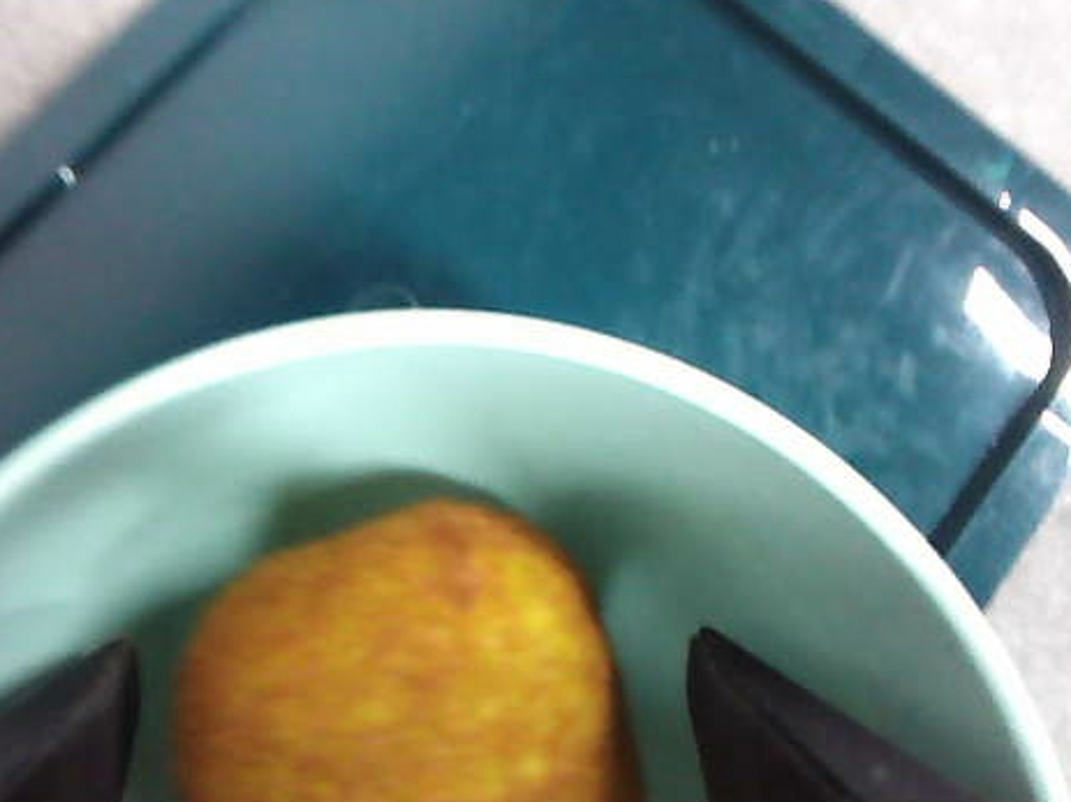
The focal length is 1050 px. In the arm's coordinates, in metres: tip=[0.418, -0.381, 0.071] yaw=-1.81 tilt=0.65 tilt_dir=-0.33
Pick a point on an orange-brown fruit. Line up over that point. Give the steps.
Orange-brown fruit: pixel (401, 745)
Going straight down, the gripper lands at: (426, 665)
Error right in the picture ≈ -0.004 m
Error up in the picture ≈ -0.009 m
Picture right, in the arm's axes = (cos(yaw), sin(yaw)) = (cos(-1.81), sin(-1.81)) = (-0.237, -0.972)
Picture up, in the arm's axes = (-sin(yaw), cos(yaw)) = (0.972, -0.237)
Move = error right × picture right + error up × picture up = -0.004 × (-0.237, -0.972) + (-0.009) × (0.972, -0.237) = (-0.008, 0.006) m
Goal = tip + move = (0.418, -0.381) + (-0.008, 0.006) = (0.410, -0.375) m
Length of the move = √((-0.008)² + 0.006²) = 0.010 m
Lined up before the move (within 0.02 m)? 0.010 < 0.02, so yes
